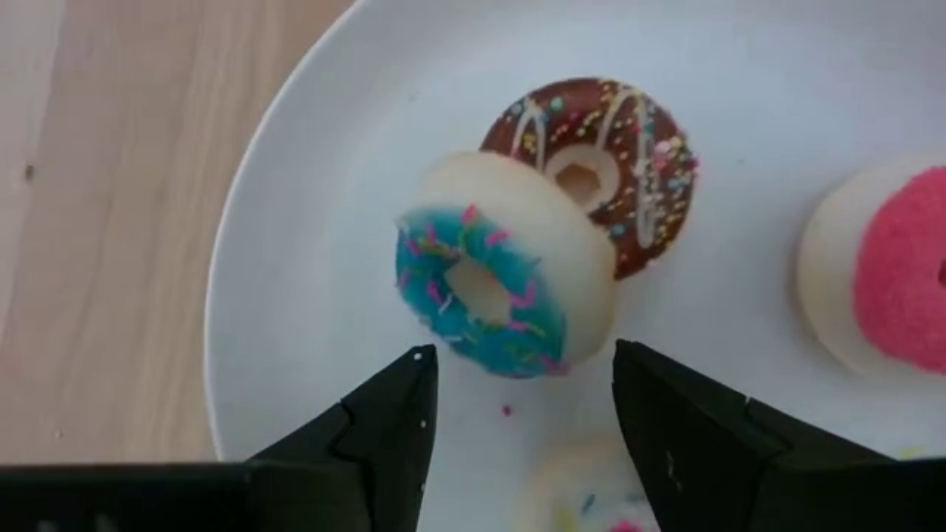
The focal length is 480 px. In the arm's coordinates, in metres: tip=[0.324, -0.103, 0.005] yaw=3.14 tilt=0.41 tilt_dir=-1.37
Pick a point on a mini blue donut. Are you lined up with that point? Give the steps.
Mini blue donut: at (481, 288)
Spot straight below the gripper: (521, 353)
Offset right in the image ≈ -0.007 m
Offset up in the image ≈ 0.015 m
Image right, in the arm's axes = (cos(yaw), sin(yaw)) = (cos(3.14), sin(3.14)) = (-1.000, 0.002)
Image up, in the arm's axes = (-sin(yaw), cos(yaw)) = (-0.002, -1.000)
Move = offset right × image right + offset up × image up = -0.007 × (-1.000, 0.002) + 0.015 × (-0.002, -1.000) = (0.007, -0.015) m
Target = tip + move = (0.324, -0.103) + (0.007, -0.015) = (0.331, -0.118) m
Distance to move = √(0.007² + (-0.015)²) = 0.017 m
Lined up (within 0.02 m)? 0.017 < 0.02, so yes
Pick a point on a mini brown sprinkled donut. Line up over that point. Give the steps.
Mini brown sprinkled donut: at (614, 163)
Spot straight below the gripper: (521, 353)
Offset right in the image ≈ 0.020 m
Offset up in the image ≈ 0.040 m
Image right, in the arm's axes = (cos(yaw), sin(yaw)) = (cos(3.14), sin(3.14)) = (-1.000, 0.002)
Image up, in the arm's axes = (-sin(yaw), cos(yaw)) = (-0.002, -1.000)
Move = offset right × image right + offset up × image up = 0.020 × (-1.000, 0.002) + 0.040 × (-0.002, -1.000) = (-0.020, -0.040) m
Target = tip + move = (0.324, -0.103) + (-0.020, -0.040) = (0.304, -0.143) m
Distance to move = √((-0.020)² + (-0.040)²) = 0.045 m
Already lined up (within 0.02 m)? 0.045 ≥ 0.02, so no
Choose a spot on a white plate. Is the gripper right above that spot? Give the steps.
White plate: at (340, 222)
Spot straight below the gripper: (521, 353)
Offset right in the image ≈ -0.044 m
Offset up in the image ≈ 0.031 m
Image right, in the arm's axes = (cos(yaw), sin(yaw)) = (cos(3.14), sin(3.14)) = (-1.000, 0.002)
Image up, in the arm's axes = (-sin(yaw), cos(yaw)) = (-0.002, -1.000)
Move = offset right × image right + offset up × image up = -0.044 × (-1.000, 0.002) + 0.031 × (-0.002, -1.000) = (0.044, -0.031) m
Target = tip + move = (0.324, -0.103) + (0.044, -0.031) = (0.368, -0.134) m
Distance to move = √(0.044² + (-0.031)²) = 0.054 m
Lined up (within 0.02 m)? 0.054 ≥ 0.02, so no
